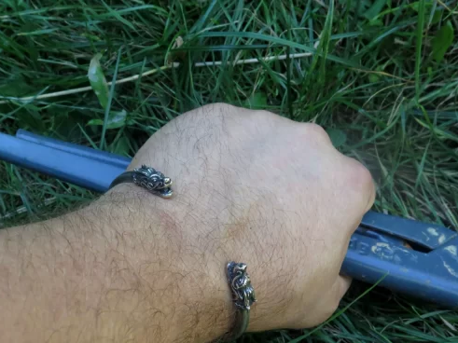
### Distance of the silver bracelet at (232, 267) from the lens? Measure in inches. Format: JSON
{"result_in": 10.7}

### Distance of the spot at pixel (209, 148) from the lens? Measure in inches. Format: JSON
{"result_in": 11.7}

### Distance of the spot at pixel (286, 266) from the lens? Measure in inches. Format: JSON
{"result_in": 11.2}

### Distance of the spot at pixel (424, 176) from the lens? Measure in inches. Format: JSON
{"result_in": 13.7}

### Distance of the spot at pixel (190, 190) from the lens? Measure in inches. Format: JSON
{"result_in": 11.2}

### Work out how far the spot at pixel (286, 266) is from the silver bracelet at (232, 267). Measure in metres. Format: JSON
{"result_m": 0.023}

